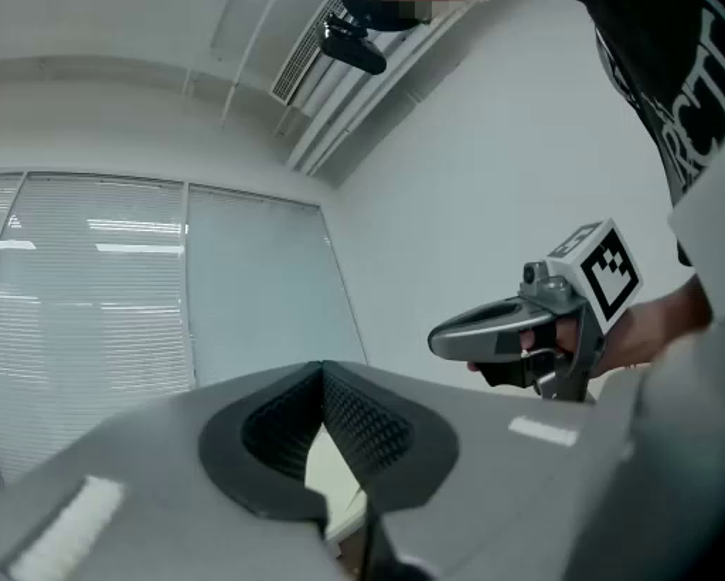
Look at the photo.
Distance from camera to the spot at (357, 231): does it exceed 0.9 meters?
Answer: yes
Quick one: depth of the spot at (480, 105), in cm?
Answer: 110.4 centimeters
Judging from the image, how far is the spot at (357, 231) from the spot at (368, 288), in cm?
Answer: 50.9 centimeters
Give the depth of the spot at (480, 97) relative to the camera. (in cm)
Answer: 109.3 centimeters
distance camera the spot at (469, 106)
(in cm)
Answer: 115.6 centimeters
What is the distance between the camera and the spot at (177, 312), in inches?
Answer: 30.9 inches
